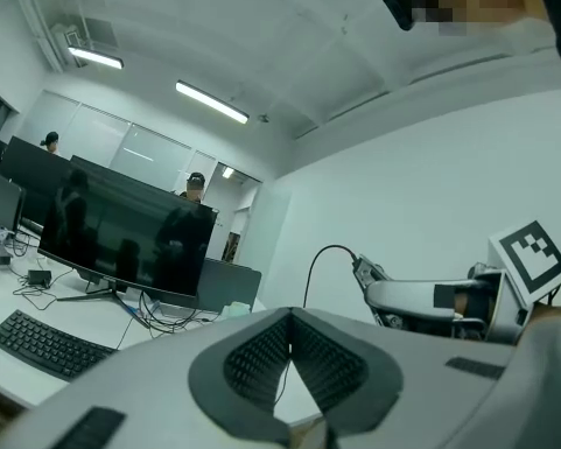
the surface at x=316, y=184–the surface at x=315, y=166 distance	0.331 m
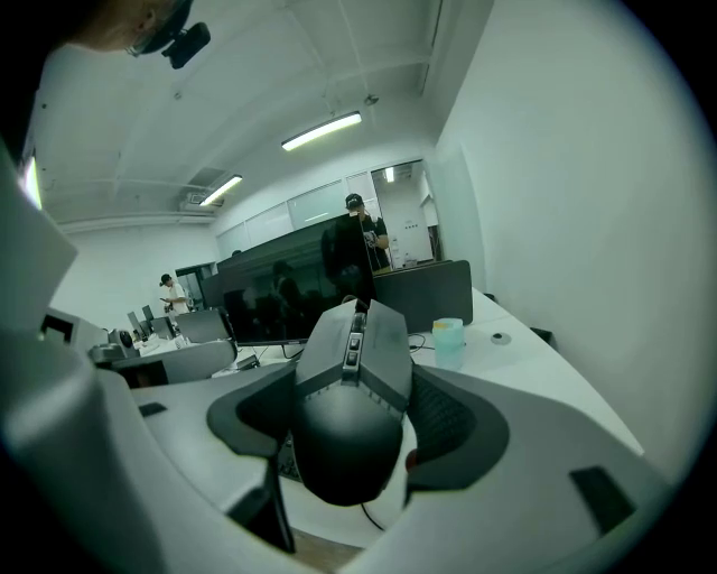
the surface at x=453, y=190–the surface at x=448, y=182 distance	0.162 m
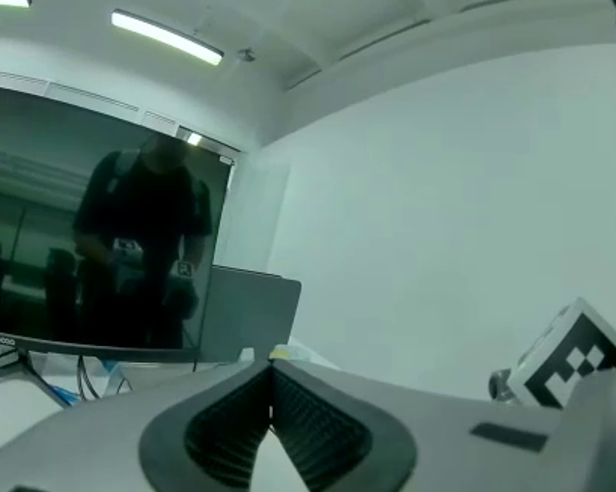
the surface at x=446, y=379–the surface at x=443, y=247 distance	0.688 m
